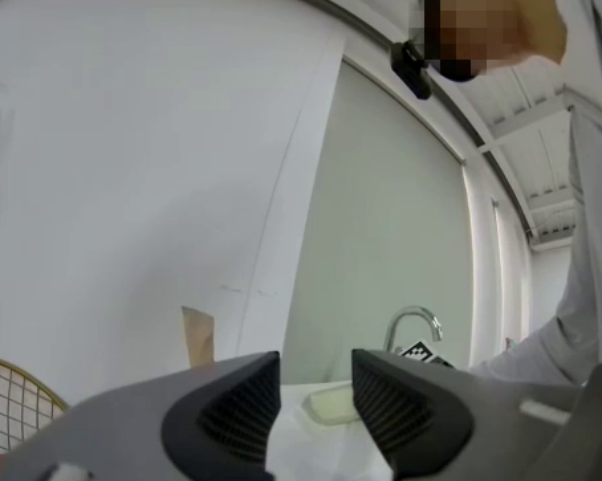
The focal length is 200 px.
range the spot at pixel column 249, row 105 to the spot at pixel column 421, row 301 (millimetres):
1093
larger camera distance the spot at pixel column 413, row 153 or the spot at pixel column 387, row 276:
spot at pixel column 413, row 153
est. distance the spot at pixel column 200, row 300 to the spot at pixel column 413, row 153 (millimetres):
1446
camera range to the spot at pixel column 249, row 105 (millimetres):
552
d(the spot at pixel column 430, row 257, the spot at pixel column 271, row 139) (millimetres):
1001
